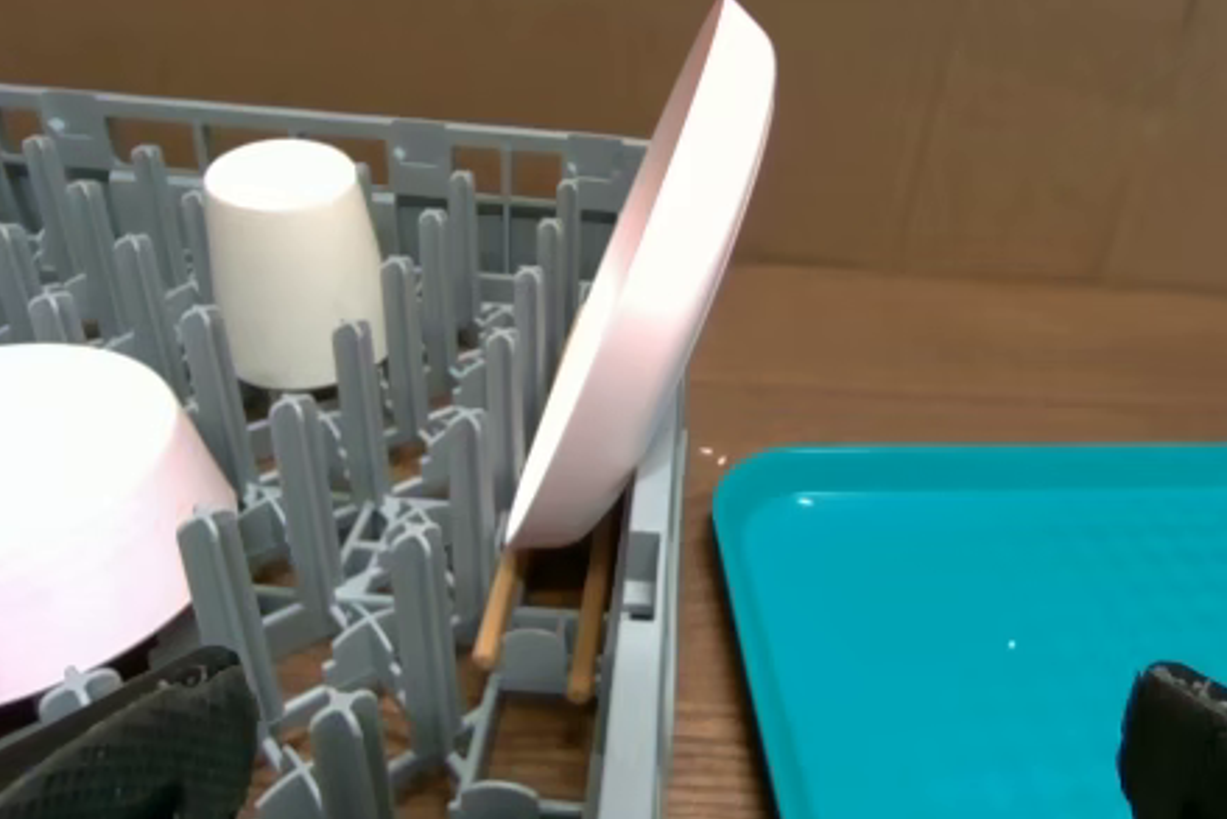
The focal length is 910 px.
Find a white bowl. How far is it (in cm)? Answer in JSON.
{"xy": [4, 462], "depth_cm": 22.6}
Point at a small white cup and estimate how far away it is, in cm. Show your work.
Location: (289, 230)
Edges: (214, 272), (378, 256)
Apparent size = √((378 − 214)² + (272 − 256)²) = 165 px
True size ≈ 6.3 cm
Depth = focal length × true size ÷ apparent size = 910 × 6.3 ÷ 165 = 34.7 cm
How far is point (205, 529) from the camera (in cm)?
21.3
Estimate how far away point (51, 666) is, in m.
0.223
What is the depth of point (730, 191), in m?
0.211
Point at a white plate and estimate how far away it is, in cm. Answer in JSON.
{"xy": [624, 359], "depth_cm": 22.0}
